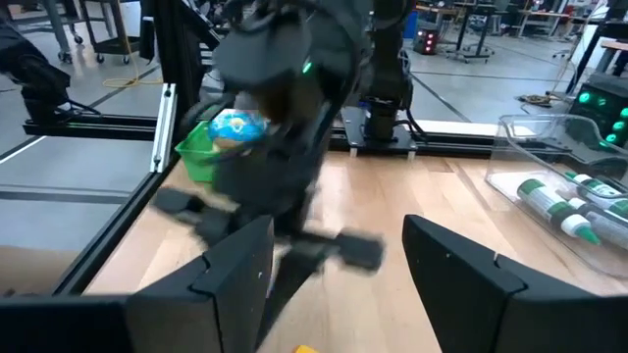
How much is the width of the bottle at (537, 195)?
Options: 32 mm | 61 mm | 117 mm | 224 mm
32 mm

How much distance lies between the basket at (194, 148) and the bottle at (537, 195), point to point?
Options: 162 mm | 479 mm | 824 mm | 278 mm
479 mm

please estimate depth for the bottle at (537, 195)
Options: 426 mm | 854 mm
426 mm

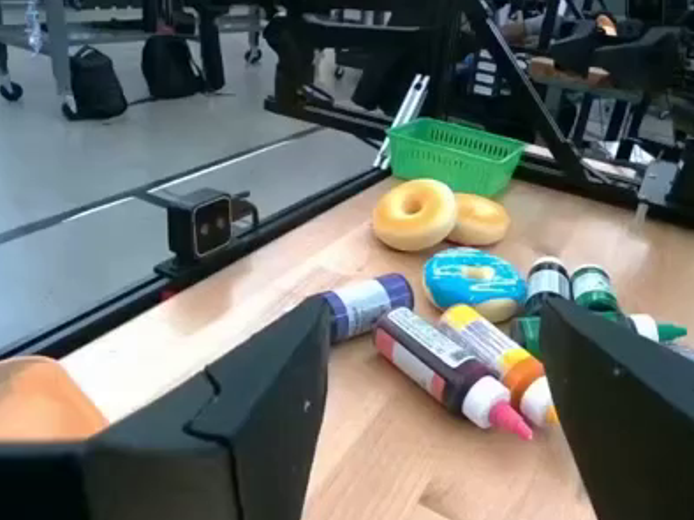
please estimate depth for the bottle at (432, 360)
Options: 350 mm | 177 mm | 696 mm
350 mm

